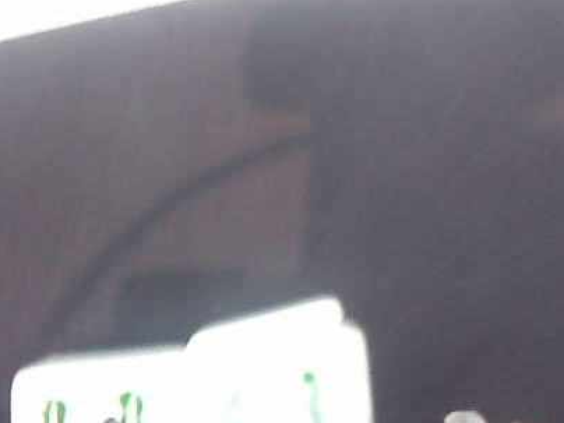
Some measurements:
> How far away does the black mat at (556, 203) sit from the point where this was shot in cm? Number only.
15.8
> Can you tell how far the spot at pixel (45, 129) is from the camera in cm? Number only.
16.0
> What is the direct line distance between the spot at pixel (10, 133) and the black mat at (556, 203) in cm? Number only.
13.7
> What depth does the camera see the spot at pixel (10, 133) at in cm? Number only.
16.0
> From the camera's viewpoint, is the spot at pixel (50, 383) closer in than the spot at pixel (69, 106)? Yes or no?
yes
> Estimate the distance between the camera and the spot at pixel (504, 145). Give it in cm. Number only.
15.9
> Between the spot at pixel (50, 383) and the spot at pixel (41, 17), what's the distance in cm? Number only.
8.7
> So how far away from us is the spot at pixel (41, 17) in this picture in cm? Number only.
16.1
